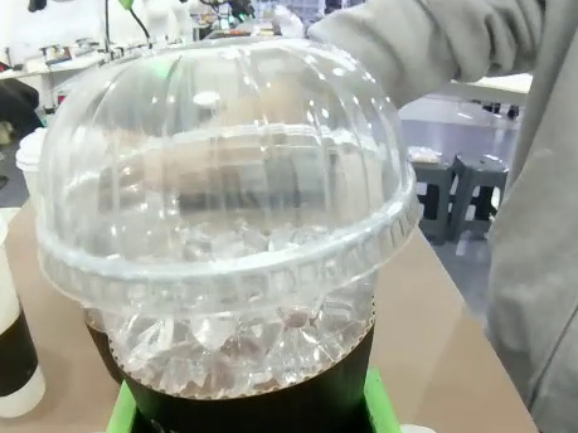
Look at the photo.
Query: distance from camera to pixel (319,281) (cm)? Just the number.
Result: 7.9
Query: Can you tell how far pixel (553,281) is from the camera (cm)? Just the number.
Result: 36.7
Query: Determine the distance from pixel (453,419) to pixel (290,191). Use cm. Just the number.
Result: 32.7
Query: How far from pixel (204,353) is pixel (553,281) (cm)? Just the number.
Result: 38.4
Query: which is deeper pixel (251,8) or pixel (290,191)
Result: pixel (251,8)
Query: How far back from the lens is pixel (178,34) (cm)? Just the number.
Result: 246.8
